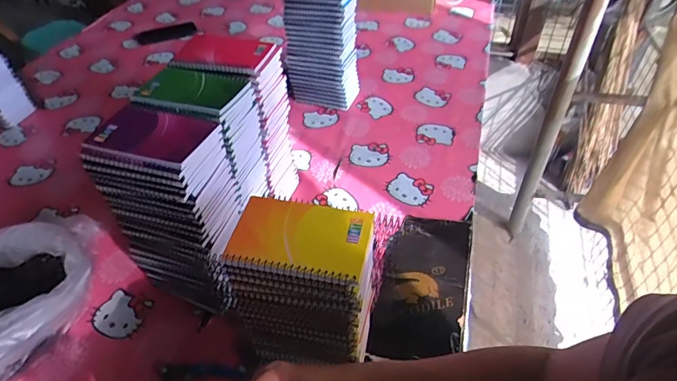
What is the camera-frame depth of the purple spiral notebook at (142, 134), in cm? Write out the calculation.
Edges: (82, 153), (218, 125)
Actual size parallel to the image plane ≈ 15.9 cm
Size in pixels = √((218 - 82)² + (153 - 125)²) = 139 px
Focal length ≈ 440 px
Distance = focal length · actual size / size in pixels = 440 · 15.9 / 139 = 50.3 cm
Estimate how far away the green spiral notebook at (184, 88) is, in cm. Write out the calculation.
Edges: (131, 100), (251, 86)
Actual size parallel to the image plane ≈ 15.6 cm
Size in pixels = √((251 - 131)² + (100 - 86)²) = 121 px
Distance = focal length · actual size / size in pixels = 440 · 15.6 / 121 = 56.7 cm
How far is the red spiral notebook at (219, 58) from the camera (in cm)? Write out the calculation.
Edges: (180, 49), (269, 61)
Actual size parallel to the image plane ≈ 12.8 cm
Size in pixels = √((269 - 180)² + (61 - 49)²) = 90 px
Distance = focal length · actual size / size in pixels = 440 · 12.8 / 90 = 62.6 cm
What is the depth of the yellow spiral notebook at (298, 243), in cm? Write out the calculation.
Edges: (237, 223), (368, 248)
Actual size parallel to the image plane ≈ 12.8 cm
Size in pixels = √((368 - 237)² + (248 - 223)²) = 133 px
Distance = focal length · actual size / size in pixels = 440 · 12.8 / 133 = 42.3 cm
